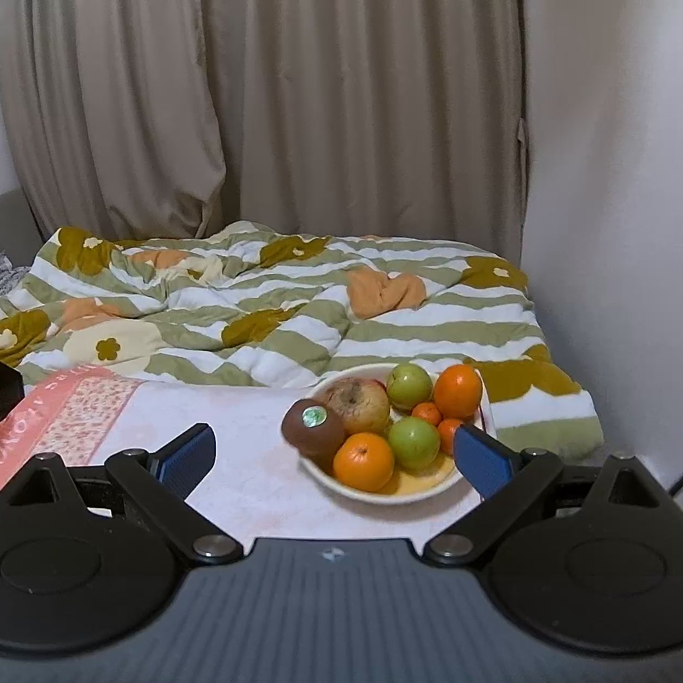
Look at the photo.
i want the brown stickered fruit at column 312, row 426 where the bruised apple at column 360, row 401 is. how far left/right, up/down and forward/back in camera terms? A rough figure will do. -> Right: 2 in, up: 1 in, forward: 2 in
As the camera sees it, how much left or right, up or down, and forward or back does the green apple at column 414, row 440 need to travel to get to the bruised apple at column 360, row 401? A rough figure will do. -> Left: 2 in, up: 1 in, forward: 1 in
